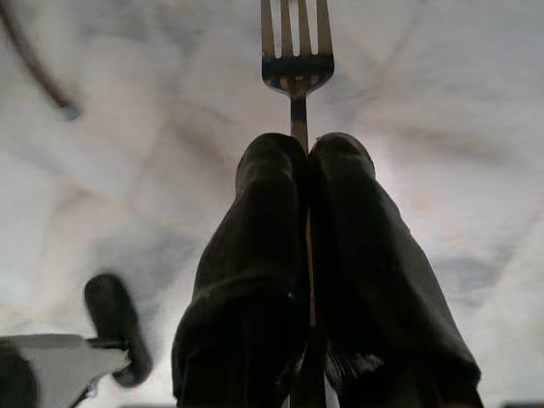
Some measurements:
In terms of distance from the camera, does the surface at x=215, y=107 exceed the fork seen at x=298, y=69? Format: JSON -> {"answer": true}
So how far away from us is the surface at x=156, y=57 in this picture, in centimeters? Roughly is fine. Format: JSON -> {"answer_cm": 59}
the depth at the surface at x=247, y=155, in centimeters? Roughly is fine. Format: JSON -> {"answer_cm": 9}
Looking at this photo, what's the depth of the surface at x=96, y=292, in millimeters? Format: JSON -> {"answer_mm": 607}
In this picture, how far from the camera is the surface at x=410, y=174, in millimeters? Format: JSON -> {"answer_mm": 568}
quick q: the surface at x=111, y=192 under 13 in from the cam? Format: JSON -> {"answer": false}
